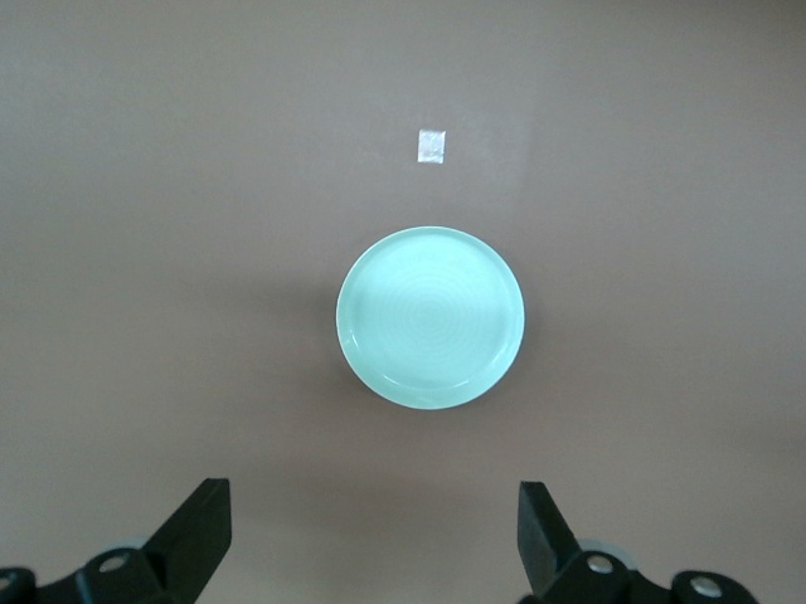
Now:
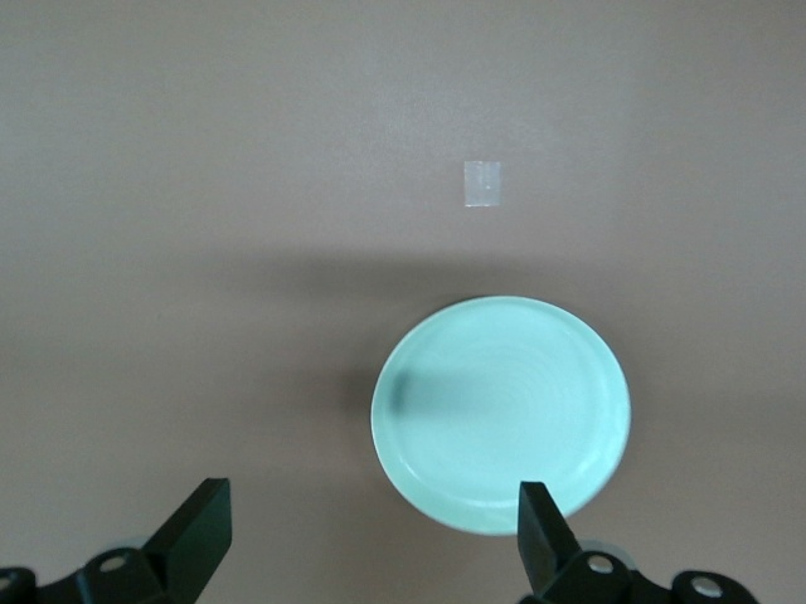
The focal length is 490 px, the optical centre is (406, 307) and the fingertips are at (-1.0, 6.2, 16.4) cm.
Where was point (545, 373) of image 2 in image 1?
[466, 288]
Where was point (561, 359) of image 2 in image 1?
[476, 277]
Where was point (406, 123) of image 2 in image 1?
[380, 99]
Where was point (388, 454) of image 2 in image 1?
[351, 351]
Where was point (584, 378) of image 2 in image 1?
[494, 293]
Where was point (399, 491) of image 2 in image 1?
[356, 376]
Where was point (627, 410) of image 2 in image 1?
[523, 320]
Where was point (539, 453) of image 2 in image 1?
[460, 352]
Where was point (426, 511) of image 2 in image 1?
[377, 391]
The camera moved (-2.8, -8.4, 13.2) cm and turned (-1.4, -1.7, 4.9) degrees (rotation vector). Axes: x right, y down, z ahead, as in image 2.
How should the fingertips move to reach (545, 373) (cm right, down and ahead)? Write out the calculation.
In image 1: (466, 288)
Lens distortion: small
Without the rotation = (466, 288) rotated by (1.4, 1.7, -4.9) degrees = (479, 270)
Shift in y = 270 - 373 = -103 px
Pixels from centre = 270 - 307 = -37 px
Depth = (focal length * move down - pixels from centre * move ahead) / shift = (490 * (-8.4) - (-37) * 13.2) / (-103) = (-4116 - (-488.4)) / (-103) = -3627.6 / (-103) = 35.2 cm
Right of the camera = (x - centre x) * depth / focal length = (545 - 406) * 35.2 / 490 = 10.0 cm
Down from the camera = (y - centre y) * depth / focal length = (373 - 307) * 35.2 / 490 = 4.7 cm
From the fingertips = (right, down, depth) - fingertips = (10.0, 4.7, 35.2) - (-1.0, 6.2, 16.4) = (11.0, -1.5, 18.8) cm
Would closing now pinch that exact spot? no
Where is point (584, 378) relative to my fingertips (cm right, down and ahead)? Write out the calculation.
In image 1: (494, 293)
Lens distortion: small
Without the rotation = (494, 293) rotated by (1.4, 1.7, -4.9) degrees = (507, 273)
Shift in y = 273 - 378 = -105 px
Pixels from centre = 273 - 307 = -34 px
Depth = (focal length * move down - pixels from centre * move ahead) / shift = (490 * (-8.4) - (-34) * 13.2) / (-105) = (-4116 - (-448.8)) / (-105) = -3667.2 / (-105) = 34.9 cm
Right of the camera = (x - centre x) * depth / focal length = (584 - 406) * 34.9 / 490 = 12.7 cm
Down from the camera = (y - centre y) * depth / focal length = (378 - 307) * 34.9 / 490 = 5.1 cm
From the fingertips = (right, down, depth) - fingertips = (12.7, 5.1, 34.9) - (-1.0, 6.2, 16.4) = (13.7, -1.1, 18.5) cm
Would closing now pinch that exact spot? no
